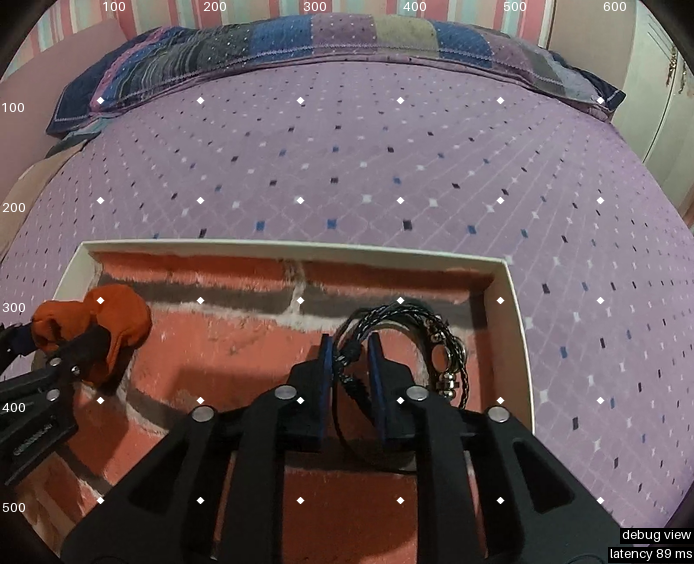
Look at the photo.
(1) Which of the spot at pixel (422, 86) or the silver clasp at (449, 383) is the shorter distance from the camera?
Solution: the silver clasp at (449, 383)
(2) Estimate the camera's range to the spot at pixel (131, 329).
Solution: It's about 0.131m away.
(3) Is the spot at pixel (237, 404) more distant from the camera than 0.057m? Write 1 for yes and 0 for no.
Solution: 1
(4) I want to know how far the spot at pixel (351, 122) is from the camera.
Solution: Somewhere near 0.287m.
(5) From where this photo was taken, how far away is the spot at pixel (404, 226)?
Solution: About 0.190m from the camera.
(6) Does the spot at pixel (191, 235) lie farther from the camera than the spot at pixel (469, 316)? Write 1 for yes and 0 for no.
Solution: 1
